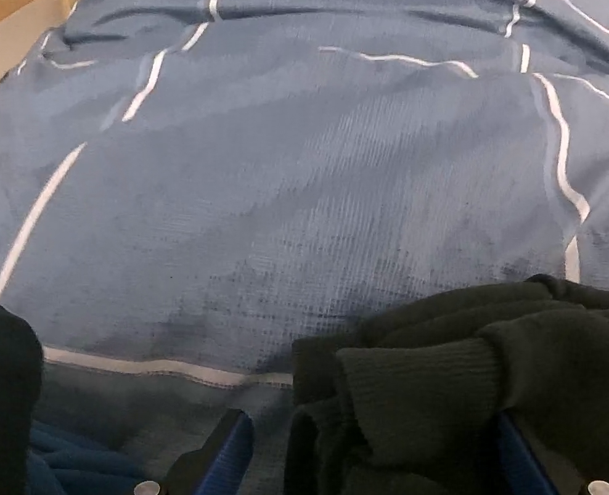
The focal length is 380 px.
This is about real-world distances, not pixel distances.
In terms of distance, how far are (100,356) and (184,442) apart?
0.178 ft

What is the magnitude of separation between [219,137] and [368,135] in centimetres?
8.8

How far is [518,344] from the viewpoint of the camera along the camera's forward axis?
3.60 inches

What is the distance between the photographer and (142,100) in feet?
0.897

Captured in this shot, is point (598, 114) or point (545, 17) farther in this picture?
point (545, 17)

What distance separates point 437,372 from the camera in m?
0.091

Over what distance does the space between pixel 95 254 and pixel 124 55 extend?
267 mm

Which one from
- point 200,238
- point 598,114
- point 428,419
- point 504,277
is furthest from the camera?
point 598,114

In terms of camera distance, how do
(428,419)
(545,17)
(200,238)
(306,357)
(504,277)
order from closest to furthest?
(428,419), (306,357), (504,277), (200,238), (545,17)

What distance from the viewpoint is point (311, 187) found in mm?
183

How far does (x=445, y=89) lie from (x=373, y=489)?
24.9 centimetres

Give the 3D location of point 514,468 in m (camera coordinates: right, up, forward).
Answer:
(0.052, -0.054, 0.072)

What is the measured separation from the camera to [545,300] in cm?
11.6

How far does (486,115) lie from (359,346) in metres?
0.179

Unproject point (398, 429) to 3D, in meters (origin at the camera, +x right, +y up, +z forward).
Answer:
(0.023, -0.047, 0.087)

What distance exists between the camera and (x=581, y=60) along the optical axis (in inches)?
13.73

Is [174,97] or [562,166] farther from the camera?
[174,97]

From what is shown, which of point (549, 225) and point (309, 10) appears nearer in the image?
point (549, 225)

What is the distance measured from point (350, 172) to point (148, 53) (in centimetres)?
27.2

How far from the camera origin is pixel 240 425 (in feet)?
0.312

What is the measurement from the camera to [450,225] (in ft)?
0.535

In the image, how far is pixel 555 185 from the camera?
18.0 cm

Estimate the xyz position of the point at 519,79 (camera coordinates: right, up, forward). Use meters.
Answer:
(0.160, 0.142, 0.247)
